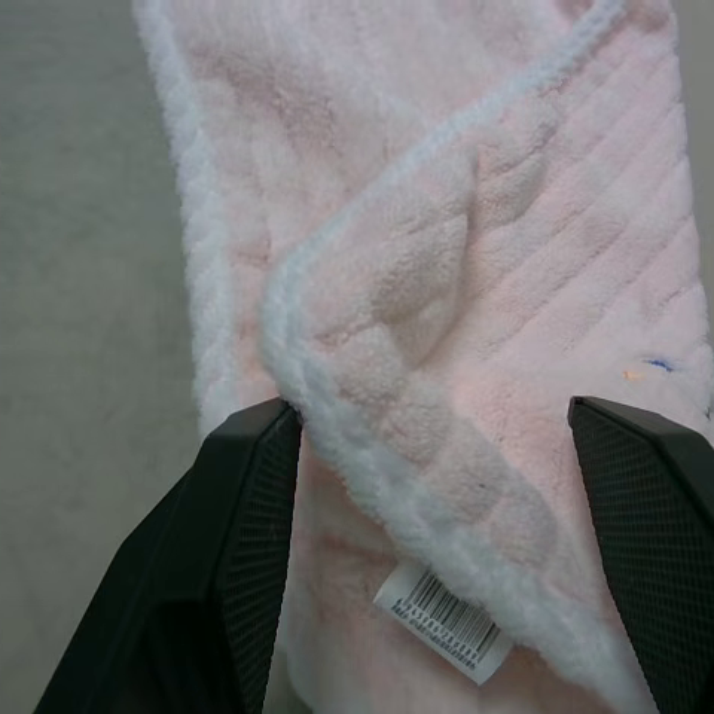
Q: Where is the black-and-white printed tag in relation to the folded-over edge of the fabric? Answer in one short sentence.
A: The tag sticks out from under the folded-over edge of the fabric.
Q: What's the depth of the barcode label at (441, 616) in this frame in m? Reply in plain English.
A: 0.090 m.
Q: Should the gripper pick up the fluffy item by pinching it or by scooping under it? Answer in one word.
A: Pinching
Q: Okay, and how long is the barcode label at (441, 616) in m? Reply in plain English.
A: 0.022 m or so.
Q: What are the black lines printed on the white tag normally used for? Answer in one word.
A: Scanning
